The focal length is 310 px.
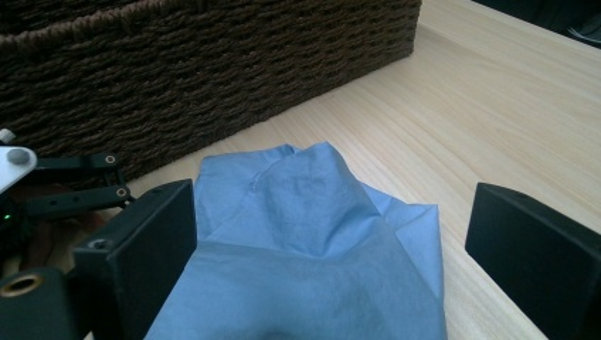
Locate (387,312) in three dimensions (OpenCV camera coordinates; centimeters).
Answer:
(3.8, 6.1, 13.2)

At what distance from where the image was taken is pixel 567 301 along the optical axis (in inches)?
2.43

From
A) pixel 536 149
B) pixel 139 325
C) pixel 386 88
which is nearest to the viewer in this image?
pixel 139 325

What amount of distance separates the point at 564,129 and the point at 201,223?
303 millimetres

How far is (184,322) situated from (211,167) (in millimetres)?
138

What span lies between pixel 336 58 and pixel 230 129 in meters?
0.118

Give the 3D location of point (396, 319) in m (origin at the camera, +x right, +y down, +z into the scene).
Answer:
(0.041, 0.064, 0.130)

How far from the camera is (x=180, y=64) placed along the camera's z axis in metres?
0.218

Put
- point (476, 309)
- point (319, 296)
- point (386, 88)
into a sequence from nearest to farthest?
point (319, 296) → point (476, 309) → point (386, 88)

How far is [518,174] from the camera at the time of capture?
0.760 feet

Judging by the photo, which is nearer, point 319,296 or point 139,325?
point 139,325

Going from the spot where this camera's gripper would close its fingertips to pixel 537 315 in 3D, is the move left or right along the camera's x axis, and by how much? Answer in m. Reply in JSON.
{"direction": "right", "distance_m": 0.045}

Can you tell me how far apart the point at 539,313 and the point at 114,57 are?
0.774ft

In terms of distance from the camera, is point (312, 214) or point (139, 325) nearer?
point (139, 325)

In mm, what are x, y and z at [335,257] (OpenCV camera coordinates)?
(21, 52, 185)

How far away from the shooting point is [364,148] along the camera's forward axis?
0.261 metres

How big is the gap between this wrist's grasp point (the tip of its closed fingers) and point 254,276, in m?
0.058

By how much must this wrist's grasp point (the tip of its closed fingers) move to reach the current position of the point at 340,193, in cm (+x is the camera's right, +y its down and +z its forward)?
(1.7, 0.8, 8.0)

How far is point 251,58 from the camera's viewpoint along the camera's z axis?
0.244m

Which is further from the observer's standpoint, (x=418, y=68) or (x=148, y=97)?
(x=418, y=68)

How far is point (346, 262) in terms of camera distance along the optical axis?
5.78 inches

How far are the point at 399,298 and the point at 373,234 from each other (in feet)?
0.158

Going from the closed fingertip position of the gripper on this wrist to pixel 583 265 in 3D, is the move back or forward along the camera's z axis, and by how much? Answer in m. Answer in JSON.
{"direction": "back", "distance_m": 0.054}

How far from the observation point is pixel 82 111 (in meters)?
0.205

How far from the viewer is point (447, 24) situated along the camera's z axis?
0.378 m

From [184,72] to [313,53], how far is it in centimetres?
11.2

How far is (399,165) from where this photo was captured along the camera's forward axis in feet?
0.809
